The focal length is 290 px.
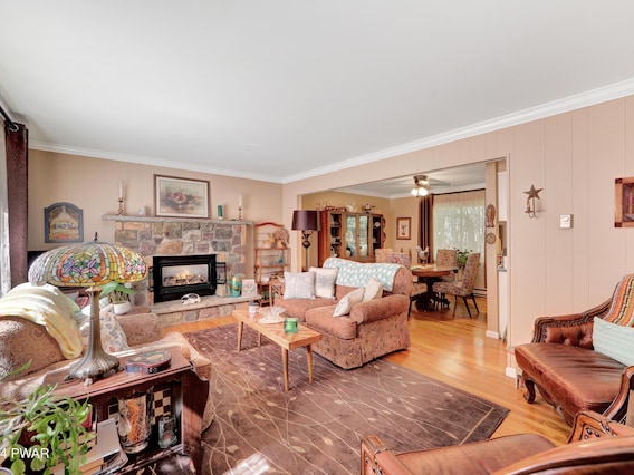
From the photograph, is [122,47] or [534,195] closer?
[122,47]

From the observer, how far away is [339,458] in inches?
68.4

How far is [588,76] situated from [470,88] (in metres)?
0.81

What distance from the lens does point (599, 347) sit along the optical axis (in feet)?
6.63

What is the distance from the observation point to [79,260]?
128cm

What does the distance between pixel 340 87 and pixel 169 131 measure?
2.15m

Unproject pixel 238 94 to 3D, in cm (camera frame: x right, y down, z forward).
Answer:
(-66, -120, 246)

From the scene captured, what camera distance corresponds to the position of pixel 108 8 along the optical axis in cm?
155

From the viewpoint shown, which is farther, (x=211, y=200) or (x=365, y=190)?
(x=365, y=190)

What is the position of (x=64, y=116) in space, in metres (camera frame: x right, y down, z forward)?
(-2.56, -1.23, 3.02)

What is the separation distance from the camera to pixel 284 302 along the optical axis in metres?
3.94

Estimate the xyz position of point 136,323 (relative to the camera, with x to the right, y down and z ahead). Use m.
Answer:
(-1.50, 0.72, 2.47)

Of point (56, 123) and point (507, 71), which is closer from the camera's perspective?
point (507, 71)

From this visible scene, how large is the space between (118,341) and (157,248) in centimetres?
293

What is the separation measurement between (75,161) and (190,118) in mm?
2342

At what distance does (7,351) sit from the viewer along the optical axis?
1.43m

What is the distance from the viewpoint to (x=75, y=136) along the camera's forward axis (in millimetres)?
3630

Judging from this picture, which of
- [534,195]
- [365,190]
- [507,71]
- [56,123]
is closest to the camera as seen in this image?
[507,71]

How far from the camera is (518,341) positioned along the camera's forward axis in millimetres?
2773

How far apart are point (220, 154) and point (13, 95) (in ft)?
6.99

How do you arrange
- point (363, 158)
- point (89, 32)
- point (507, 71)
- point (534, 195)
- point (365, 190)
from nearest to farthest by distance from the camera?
point (89, 32), point (507, 71), point (534, 195), point (363, 158), point (365, 190)

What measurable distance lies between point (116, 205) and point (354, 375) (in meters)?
4.13

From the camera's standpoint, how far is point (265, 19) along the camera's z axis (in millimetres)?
1602
